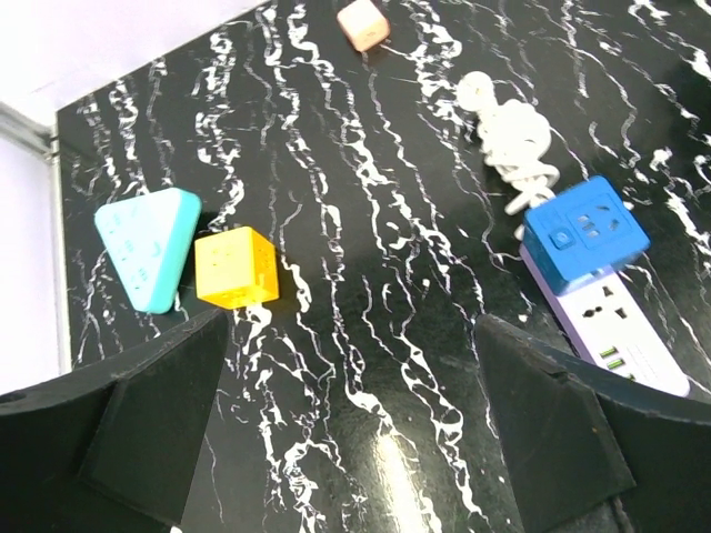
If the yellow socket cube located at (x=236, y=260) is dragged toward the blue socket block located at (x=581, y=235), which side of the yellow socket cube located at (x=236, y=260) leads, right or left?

right

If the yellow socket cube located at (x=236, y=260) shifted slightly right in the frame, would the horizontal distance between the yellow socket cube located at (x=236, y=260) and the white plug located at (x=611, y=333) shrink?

yes

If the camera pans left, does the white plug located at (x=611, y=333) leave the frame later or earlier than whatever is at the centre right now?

earlier

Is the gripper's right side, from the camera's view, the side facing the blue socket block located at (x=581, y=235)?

yes

